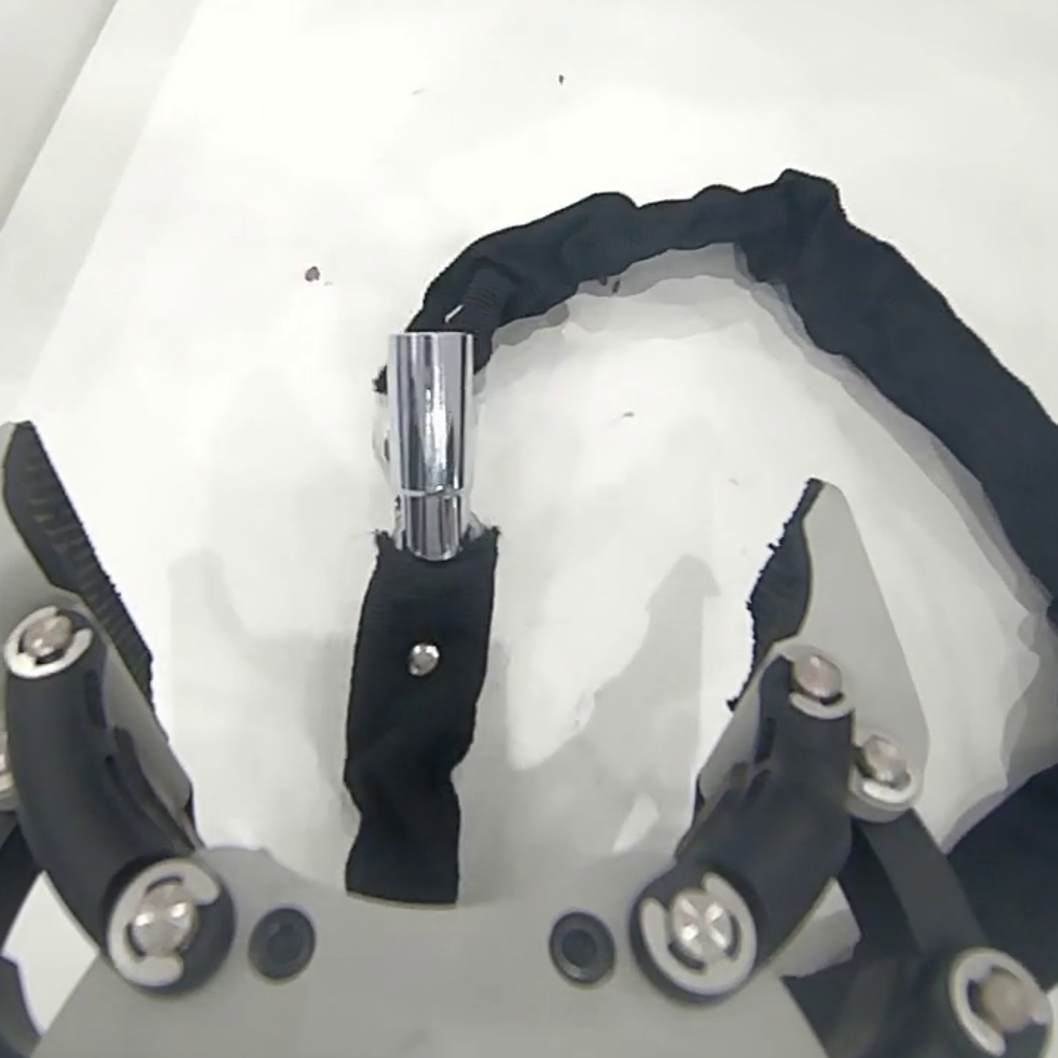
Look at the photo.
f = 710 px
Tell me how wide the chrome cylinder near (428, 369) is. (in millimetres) 18 mm
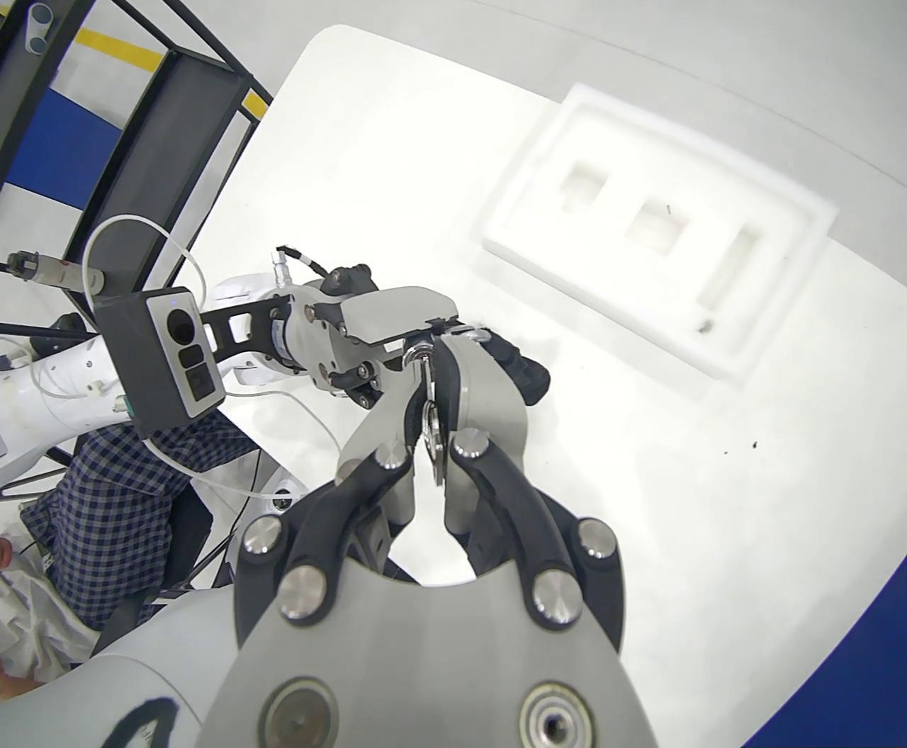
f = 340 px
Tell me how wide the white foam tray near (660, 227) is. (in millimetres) 209 mm
